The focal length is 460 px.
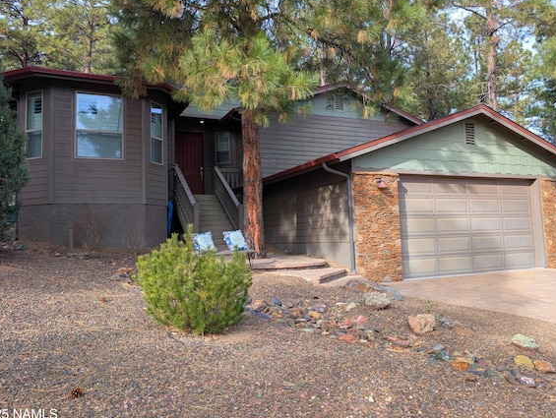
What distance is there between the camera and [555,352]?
4.48 m

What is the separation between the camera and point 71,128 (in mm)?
9915

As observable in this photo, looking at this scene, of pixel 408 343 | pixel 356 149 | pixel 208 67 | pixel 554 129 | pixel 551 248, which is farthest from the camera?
pixel 554 129

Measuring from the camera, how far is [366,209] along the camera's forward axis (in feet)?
29.0

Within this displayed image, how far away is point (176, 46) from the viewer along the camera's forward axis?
829cm

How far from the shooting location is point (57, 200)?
9.76 meters

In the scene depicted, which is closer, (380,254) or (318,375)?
(318,375)

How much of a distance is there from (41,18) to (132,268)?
1668cm

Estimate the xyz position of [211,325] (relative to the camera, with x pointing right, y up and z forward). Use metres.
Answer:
(-0.59, -1.02, 4.05)

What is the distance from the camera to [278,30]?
861cm

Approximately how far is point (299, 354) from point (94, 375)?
1530mm

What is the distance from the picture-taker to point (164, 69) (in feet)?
26.9

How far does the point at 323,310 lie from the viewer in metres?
5.45

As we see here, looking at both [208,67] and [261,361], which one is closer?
[261,361]

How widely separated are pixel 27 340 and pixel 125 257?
529 cm

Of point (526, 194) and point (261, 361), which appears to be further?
point (526, 194)

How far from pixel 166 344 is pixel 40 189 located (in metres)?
7.59

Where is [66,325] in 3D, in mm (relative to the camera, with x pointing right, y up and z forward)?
(-1853, -1016, 4058)

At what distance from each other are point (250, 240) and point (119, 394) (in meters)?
6.25

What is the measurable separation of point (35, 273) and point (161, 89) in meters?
5.90

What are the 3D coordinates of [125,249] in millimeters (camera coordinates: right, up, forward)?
(-3268, -862, 9874)

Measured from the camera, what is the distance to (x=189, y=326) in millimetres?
4081

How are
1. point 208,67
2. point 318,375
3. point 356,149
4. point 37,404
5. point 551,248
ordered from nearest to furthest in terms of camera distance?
point 37,404 → point 318,375 → point 208,67 → point 356,149 → point 551,248
